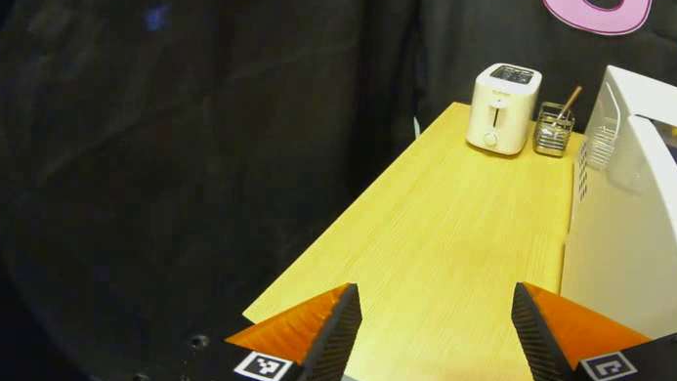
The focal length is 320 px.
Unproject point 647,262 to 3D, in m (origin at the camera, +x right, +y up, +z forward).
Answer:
(0.195, -0.066, 0.126)

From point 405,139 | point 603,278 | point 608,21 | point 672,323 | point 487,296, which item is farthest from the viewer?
point 405,139

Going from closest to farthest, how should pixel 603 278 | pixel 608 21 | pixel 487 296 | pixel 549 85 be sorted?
pixel 603 278 < pixel 487 296 < pixel 608 21 < pixel 549 85

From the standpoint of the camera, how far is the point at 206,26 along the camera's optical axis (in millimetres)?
363

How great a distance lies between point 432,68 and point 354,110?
1.025 feet

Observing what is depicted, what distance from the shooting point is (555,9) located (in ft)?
1.58

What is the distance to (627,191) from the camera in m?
0.19

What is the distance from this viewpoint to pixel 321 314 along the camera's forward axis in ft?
0.40

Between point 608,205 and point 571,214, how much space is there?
0.636 feet

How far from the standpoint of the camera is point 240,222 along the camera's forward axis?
21.06 inches

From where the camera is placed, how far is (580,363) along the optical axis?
56mm

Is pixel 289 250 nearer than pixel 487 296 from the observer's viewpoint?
No

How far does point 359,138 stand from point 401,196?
30.4 cm

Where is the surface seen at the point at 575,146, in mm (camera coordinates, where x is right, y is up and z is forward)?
(536, 106, 555)

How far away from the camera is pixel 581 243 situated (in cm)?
28.8

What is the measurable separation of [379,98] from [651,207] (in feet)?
2.22

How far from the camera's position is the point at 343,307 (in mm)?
129

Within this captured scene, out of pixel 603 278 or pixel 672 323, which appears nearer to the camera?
pixel 672 323

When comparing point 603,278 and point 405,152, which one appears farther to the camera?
point 405,152

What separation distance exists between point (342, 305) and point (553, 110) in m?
0.67

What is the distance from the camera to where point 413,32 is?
0.70 meters

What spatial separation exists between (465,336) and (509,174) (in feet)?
1.17

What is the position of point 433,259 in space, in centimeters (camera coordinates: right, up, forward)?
(11.5, -10.1, 37.5)
